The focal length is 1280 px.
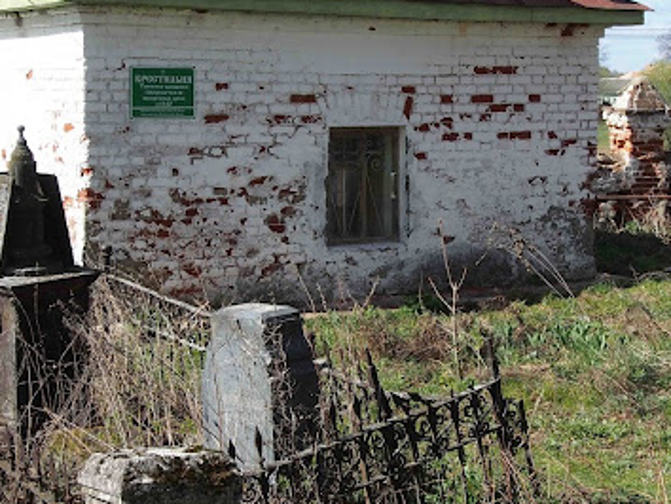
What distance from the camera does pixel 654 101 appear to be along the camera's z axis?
57.7 feet

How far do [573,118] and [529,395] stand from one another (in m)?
5.27

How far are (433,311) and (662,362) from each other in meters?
2.98

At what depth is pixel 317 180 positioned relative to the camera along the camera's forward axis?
12.3 meters

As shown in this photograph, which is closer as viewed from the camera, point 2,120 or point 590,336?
point 590,336

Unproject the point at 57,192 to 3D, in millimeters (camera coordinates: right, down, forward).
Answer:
(-1828, -395, 8554)

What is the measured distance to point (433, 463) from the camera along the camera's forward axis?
21.2ft

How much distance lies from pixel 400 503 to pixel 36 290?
9.67 ft

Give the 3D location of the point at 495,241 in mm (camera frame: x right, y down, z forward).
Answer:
(1678, -109, 13342)

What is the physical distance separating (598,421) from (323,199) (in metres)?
4.59

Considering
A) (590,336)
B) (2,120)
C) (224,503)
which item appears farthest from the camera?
(2,120)

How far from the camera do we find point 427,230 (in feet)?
42.4

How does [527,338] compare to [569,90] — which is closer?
[527,338]

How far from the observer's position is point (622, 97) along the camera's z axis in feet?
57.8

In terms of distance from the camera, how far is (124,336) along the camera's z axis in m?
7.88

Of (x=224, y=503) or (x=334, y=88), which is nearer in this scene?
(x=224, y=503)

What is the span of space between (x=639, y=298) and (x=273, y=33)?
440cm

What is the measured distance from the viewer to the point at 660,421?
8439mm

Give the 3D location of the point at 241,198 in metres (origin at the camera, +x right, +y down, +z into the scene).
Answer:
(-0.86, -0.50, 11.88)

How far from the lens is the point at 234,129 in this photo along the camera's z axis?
38.5 feet

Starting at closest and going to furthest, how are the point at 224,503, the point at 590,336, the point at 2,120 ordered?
the point at 224,503 < the point at 590,336 < the point at 2,120

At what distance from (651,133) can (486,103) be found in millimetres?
5440

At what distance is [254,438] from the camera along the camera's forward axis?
6052 mm
